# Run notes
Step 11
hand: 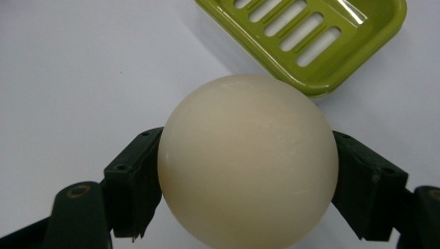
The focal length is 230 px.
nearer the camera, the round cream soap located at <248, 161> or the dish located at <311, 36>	round cream soap
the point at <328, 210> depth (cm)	15.2
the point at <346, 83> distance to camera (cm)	16.6
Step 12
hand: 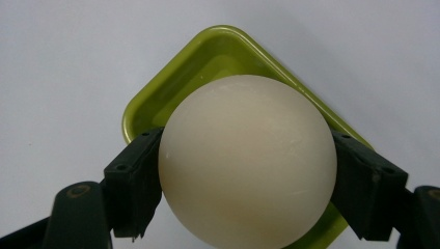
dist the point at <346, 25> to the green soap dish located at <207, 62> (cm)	10.0
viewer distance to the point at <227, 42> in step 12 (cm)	13.8
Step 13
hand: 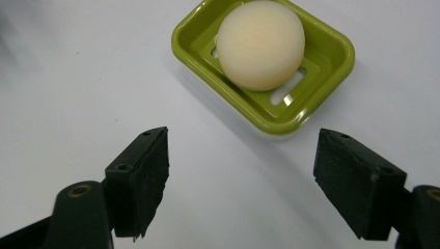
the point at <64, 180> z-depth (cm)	21.1
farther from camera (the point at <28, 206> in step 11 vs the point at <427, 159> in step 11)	point at <28, 206> in step 11
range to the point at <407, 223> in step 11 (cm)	6.3
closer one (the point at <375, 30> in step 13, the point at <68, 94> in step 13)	point at <375, 30> in step 13
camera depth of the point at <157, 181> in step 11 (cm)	8.5
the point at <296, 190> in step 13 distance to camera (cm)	17.2
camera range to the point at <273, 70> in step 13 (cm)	16.0
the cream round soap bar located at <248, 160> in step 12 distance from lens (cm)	7.3
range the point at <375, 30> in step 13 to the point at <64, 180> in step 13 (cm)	31.1
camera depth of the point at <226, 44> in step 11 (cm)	18.3
